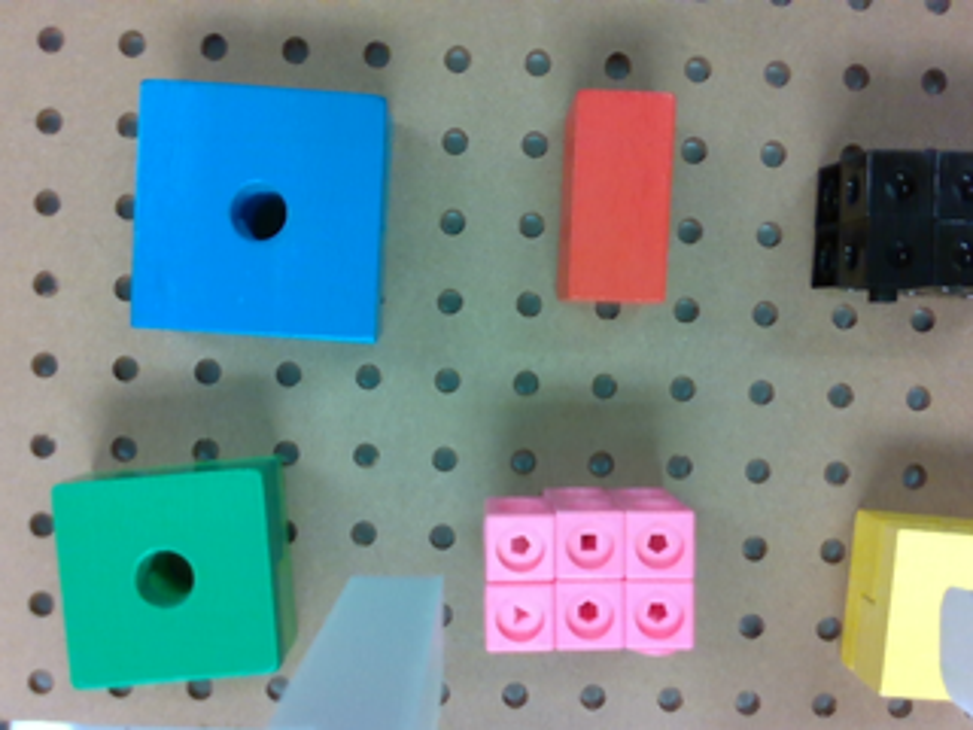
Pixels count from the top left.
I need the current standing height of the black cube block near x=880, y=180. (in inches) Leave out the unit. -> 1.5
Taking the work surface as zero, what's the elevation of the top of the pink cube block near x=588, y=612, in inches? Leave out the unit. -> 1.6
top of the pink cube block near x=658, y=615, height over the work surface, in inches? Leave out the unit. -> 1.6
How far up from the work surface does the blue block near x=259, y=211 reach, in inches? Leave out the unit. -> 1.2
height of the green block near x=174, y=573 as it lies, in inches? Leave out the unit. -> 1.2
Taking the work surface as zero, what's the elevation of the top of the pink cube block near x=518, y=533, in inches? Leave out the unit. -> 1.6
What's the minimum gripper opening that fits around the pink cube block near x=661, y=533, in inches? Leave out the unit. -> 0.7
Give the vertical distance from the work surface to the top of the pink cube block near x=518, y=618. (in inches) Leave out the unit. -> 1.6
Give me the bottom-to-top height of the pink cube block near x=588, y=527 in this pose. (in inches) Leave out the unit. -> 1.6
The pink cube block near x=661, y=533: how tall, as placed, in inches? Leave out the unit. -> 1.6
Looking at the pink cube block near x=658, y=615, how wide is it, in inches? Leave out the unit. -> 0.7
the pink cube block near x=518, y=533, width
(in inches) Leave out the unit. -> 0.7
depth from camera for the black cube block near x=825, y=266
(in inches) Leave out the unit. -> 11.5
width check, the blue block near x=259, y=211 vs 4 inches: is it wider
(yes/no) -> No
